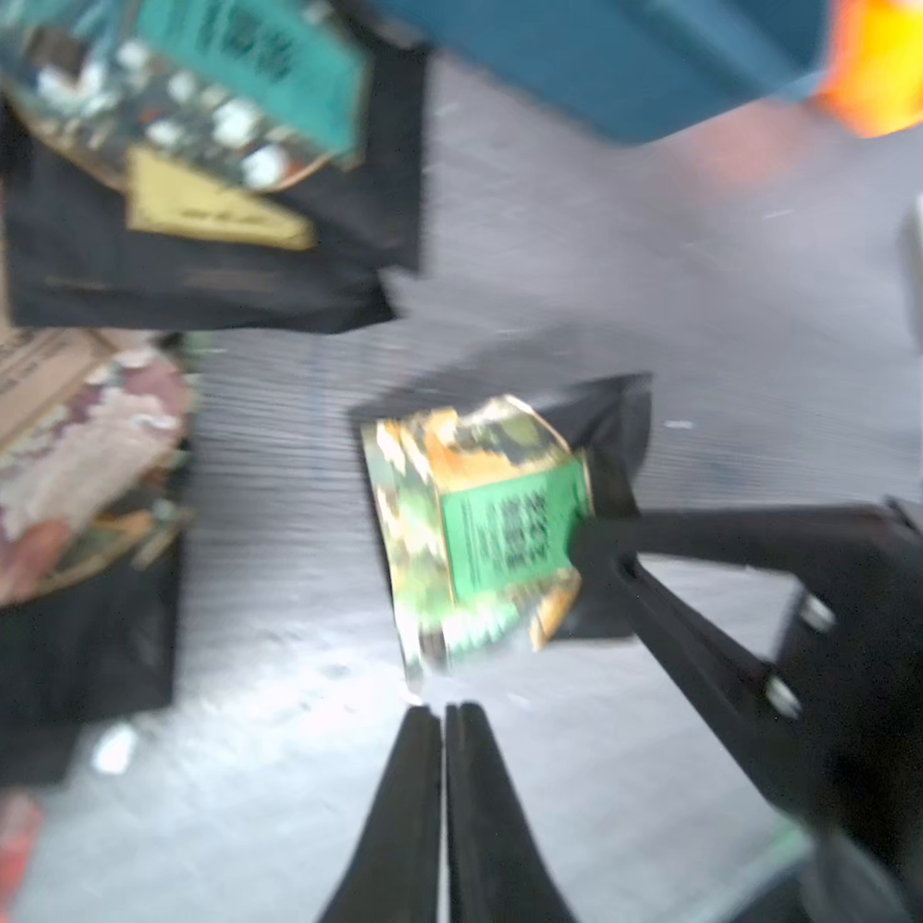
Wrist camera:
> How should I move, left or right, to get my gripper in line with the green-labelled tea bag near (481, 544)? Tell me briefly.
It's right for the green-labelled tea bag near (481, 544).
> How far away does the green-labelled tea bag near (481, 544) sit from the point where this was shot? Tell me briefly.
That's 15.8 cm.
